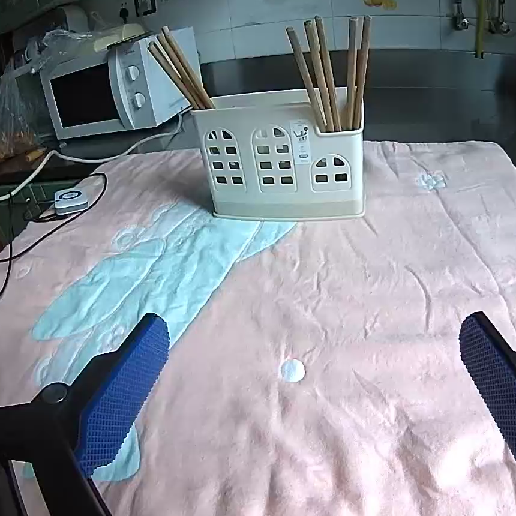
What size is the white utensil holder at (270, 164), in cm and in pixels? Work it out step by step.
True span ~ 18.9 cm
Opposite edges: (203, 161), (362, 151)
Span in the image = sqrt((362 - 203)**2 + (161 - 151)**2) = 159 px
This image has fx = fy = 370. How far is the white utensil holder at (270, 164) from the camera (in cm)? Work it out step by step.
Distance = focal length * true span / span in the image = 370 * 18.9 / 159 = 44.0 cm
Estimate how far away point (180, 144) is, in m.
0.789
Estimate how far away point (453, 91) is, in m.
1.022
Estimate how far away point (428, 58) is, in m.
1.027
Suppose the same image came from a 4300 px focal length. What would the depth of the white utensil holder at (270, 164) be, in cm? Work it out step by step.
Distance = focal length * true span / span in the image = 4300 * 18.9 / 159 = 511.1 cm
